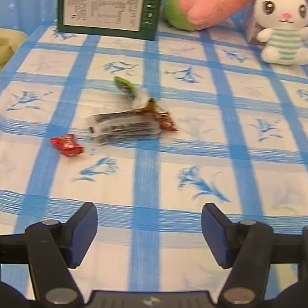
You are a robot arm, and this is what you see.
Of the spot at pixel <99, 236> and the red sweet at <65, 145>, which has the smaller depth? Format: JSON
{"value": "spot at pixel <99, 236>"}
Which is farther out, the desk at <240, 138> or the white rabbit toy at <282, 18>? Format: JSON
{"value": "white rabbit toy"}
Along the viewing direction, how far away is the spot at pixel <39, 119> in m? Format: JSON
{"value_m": 0.378}
What's nearer the camera in this picture, the spot at pixel <288, 43> or the spot at pixel <236, 112>? Format: JSON
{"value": "spot at pixel <236, 112>"}
